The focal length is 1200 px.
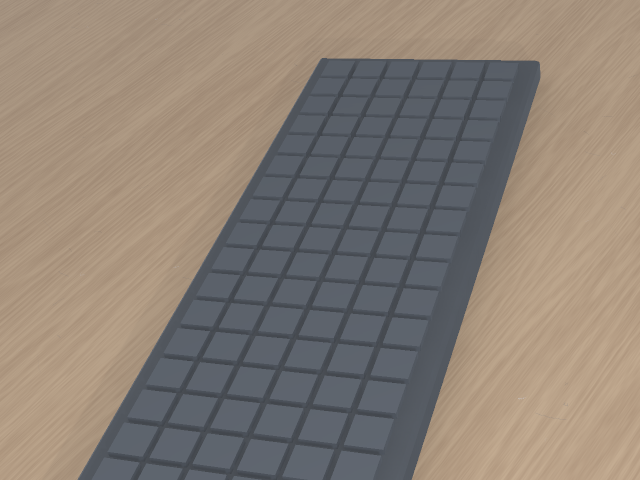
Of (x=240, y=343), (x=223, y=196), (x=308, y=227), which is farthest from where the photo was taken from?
(x=223, y=196)

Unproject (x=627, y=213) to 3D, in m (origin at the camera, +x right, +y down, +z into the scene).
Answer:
(0.146, -0.013, 0.571)

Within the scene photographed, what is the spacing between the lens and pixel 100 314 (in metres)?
0.580

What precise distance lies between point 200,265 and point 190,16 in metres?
0.272

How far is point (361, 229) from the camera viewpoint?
1.878ft

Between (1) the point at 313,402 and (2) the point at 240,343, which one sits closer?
(1) the point at 313,402

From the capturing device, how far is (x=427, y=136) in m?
0.621

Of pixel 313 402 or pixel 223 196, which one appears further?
pixel 223 196

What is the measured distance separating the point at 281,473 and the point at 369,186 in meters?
0.180

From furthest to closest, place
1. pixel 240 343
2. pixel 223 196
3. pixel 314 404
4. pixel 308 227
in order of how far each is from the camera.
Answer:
pixel 223 196
pixel 308 227
pixel 240 343
pixel 314 404

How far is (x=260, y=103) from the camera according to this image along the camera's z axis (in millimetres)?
708

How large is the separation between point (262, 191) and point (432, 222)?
94 mm

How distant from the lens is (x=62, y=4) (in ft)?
2.829

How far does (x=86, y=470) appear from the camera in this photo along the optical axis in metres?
0.482

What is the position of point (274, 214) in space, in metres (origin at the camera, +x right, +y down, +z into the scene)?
(-0.022, -0.013, 0.593)

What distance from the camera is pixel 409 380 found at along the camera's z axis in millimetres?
489

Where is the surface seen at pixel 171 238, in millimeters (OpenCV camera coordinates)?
(-76, -1, 619)

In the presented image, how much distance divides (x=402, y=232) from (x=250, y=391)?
117 millimetres

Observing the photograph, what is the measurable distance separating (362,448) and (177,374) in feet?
0.310

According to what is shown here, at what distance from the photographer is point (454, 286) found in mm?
531

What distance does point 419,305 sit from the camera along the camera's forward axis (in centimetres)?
52.0

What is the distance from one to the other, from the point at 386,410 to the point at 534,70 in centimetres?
26.1

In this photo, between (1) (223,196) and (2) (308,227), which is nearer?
(2) (308,227)
